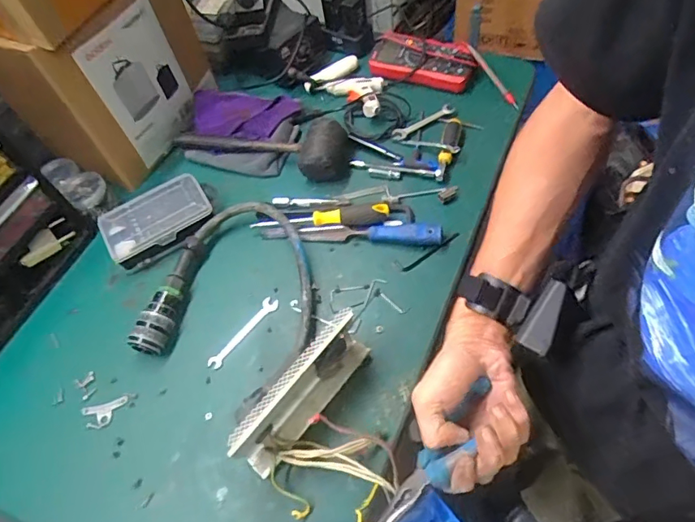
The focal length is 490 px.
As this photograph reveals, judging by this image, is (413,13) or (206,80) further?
(413,13)

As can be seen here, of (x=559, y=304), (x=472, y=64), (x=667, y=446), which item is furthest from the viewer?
(x=472, y=64)

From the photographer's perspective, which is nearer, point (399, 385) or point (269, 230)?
point (399, 385)

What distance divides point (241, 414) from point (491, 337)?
1.046 feet

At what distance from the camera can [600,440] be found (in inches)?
16.68

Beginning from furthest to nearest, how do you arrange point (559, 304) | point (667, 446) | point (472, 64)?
point (472, 64)
point (559, 304)
point (667, 446)

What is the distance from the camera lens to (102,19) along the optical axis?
2.014 feet

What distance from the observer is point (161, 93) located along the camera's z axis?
0.767 m

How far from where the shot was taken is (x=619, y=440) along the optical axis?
40.3 cm

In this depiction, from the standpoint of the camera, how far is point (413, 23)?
1.635 meters

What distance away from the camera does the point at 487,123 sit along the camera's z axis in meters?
0.825

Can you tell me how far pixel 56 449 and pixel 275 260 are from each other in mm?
360

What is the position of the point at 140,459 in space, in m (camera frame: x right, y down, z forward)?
(-0.251, 0.240, 0.617)

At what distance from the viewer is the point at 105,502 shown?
593 millimetres

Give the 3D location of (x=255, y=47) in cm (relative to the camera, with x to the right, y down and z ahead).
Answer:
(-16.1, -37.2, 84.2)

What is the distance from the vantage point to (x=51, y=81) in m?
0.629

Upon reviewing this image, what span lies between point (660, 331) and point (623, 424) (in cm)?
11.5

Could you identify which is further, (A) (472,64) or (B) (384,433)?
(A) (472,64)

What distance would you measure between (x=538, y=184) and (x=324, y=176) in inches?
15.66

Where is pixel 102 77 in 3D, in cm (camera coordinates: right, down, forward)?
(-33.5, -25.1, 66.6)

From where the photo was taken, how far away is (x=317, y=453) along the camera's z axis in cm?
56.0

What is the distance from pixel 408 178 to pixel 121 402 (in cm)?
52.0

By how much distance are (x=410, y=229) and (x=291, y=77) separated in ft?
1.233
